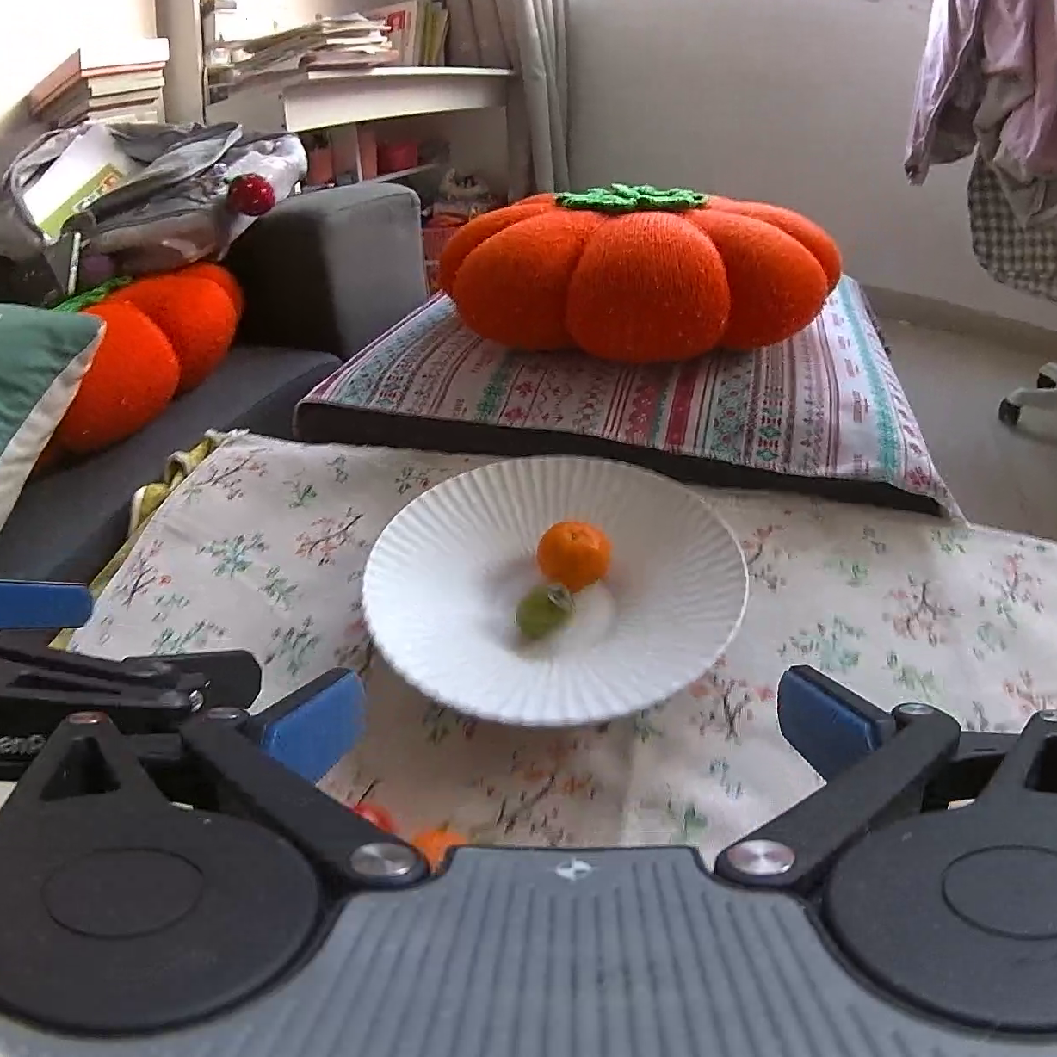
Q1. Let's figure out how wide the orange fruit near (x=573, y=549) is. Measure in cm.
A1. 4.2

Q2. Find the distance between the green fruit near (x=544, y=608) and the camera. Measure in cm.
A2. 34.7

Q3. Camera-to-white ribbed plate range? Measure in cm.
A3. 37.7

